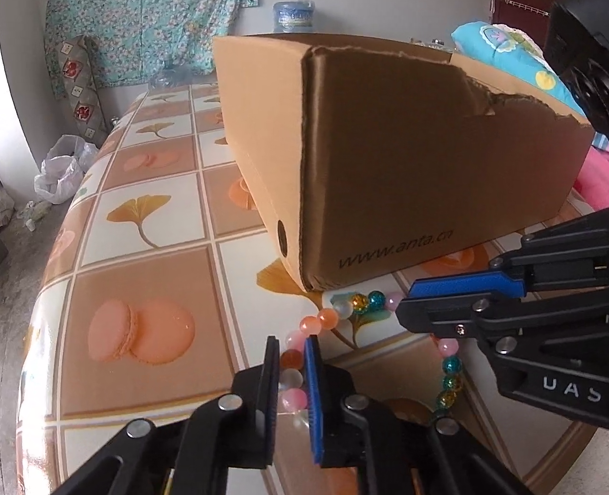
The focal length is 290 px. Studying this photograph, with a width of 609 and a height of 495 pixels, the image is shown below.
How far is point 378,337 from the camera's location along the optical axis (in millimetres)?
135

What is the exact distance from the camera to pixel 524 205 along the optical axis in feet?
0.570

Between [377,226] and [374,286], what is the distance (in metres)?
0.042

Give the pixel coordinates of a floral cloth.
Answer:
(153, 17)

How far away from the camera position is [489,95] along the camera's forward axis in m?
0.092

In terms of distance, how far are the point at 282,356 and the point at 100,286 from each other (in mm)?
119

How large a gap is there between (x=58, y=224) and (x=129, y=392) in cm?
132.9

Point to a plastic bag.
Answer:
(60, 175)

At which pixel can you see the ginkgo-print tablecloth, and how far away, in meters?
(134,261), 0.162 meters

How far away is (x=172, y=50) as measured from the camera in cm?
140.3

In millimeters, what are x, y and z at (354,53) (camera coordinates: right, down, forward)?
(15, -58, 72)

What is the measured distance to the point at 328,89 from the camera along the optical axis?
79 millimetres

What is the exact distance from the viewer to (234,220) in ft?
0.638

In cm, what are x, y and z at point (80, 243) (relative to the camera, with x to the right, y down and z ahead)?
(-16.5, -0.7, 17.2)

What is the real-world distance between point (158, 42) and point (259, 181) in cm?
190.3

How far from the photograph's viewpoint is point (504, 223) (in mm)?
181

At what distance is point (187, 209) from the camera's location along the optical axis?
20.3cm

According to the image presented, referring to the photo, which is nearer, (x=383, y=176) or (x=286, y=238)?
(x=383, y=176)

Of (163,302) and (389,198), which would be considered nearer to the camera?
(389,198)

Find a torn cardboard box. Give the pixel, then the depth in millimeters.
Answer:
[401, 160], 108 millimeters

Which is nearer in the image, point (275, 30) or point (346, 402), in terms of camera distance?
point (346, 402)
